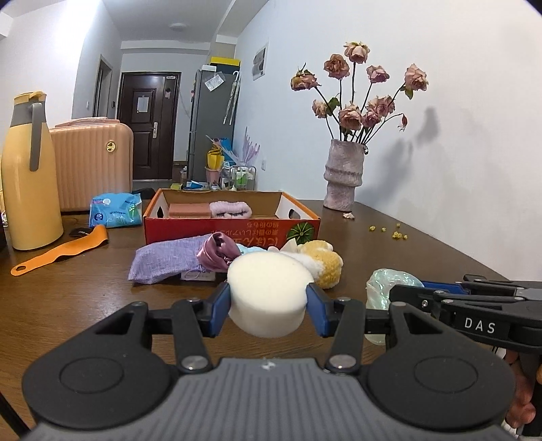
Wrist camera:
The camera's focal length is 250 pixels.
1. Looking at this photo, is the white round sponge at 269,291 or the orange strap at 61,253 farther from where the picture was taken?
the orange strap
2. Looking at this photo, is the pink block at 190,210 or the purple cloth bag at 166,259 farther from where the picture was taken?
the pink block
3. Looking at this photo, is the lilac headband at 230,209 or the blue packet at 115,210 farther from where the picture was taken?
the lilac headband
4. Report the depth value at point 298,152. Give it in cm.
156.2 cm
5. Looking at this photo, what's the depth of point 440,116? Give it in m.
0.626 m
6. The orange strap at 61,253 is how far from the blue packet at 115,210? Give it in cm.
16.9 cm
